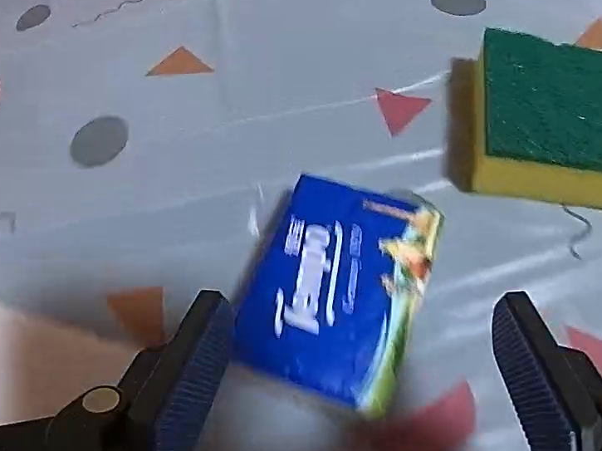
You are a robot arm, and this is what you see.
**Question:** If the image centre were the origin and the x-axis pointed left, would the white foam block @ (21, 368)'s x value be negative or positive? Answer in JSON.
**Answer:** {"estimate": "positive"}

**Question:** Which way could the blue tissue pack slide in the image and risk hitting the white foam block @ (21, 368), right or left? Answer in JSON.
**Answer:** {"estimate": "left"}

